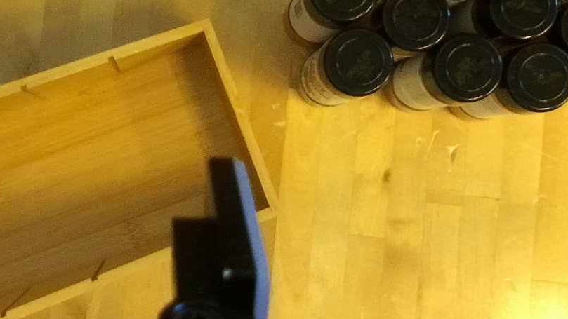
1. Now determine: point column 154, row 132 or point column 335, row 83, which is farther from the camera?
point column 154, row 132
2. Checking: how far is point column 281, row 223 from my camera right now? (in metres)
0.584
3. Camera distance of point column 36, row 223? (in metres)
0.547
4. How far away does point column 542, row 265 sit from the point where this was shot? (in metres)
0.617
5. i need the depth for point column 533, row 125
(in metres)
0.616
